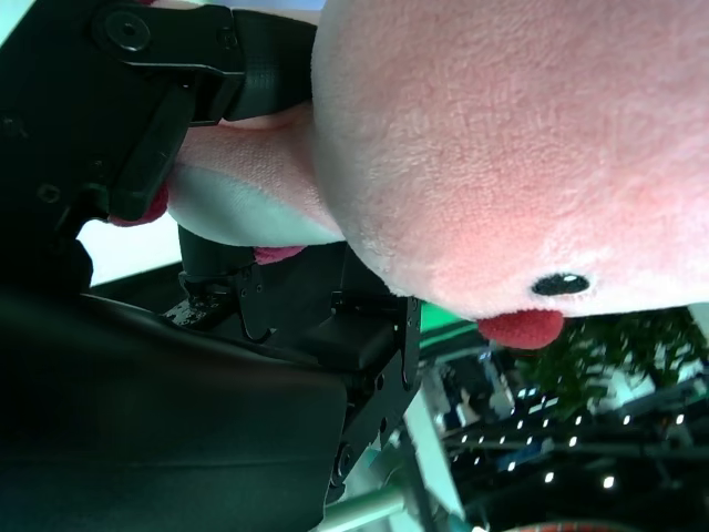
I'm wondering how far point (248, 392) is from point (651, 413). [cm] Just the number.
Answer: 325.2
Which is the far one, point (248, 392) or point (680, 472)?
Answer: point (680, 472)
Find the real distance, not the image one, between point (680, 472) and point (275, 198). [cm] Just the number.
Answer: 332.5
